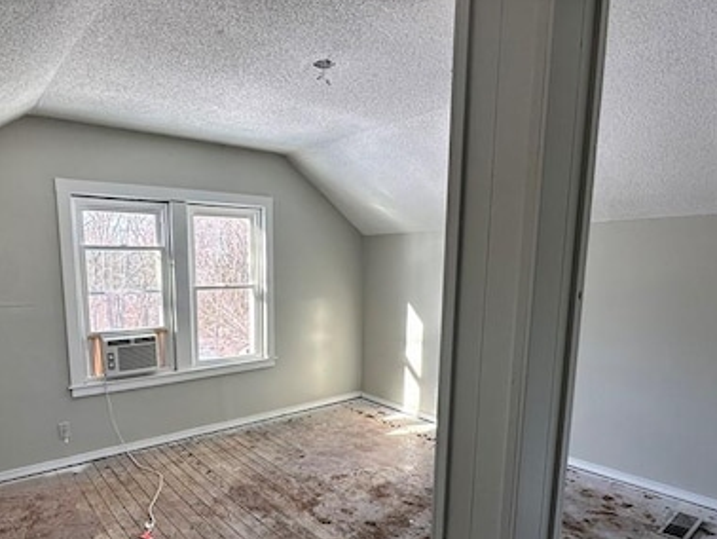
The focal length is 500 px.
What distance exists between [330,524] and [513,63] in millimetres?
2336

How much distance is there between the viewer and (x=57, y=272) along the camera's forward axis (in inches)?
127

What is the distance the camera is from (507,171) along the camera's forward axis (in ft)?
5.72

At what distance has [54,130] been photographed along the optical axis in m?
3.28

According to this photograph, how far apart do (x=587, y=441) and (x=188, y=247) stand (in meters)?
3.27

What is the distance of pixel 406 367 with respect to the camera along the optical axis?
4.80 m

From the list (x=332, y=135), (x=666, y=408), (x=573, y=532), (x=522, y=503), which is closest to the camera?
(x=522, y=503)

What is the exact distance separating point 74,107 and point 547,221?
111 inches

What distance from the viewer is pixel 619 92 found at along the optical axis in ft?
8.16

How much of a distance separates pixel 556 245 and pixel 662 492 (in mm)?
2381

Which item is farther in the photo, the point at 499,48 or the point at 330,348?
the point at 330,348

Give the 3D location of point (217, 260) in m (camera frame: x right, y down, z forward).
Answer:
(-1.22, -0.05, 4.17)

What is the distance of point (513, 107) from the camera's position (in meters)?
1.74

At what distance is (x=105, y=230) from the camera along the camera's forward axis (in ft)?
11.6

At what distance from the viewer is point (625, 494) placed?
3.15 metres

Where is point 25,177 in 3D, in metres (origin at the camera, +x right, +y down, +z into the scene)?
(-2.19, -0.59, 3.15)

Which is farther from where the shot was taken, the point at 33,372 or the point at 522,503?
the point at 33,372

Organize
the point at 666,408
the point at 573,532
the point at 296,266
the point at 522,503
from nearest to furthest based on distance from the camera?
the point at 522,503 → the point at 573,532 → the point at 666,408 → the point at 296,266

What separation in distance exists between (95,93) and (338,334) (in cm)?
306

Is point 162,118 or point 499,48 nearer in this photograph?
point 499,48

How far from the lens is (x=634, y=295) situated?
134 inches

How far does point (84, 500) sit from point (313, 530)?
4.81 ft

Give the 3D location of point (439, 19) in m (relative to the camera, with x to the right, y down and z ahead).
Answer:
(0.29, -0.94, 2.15)
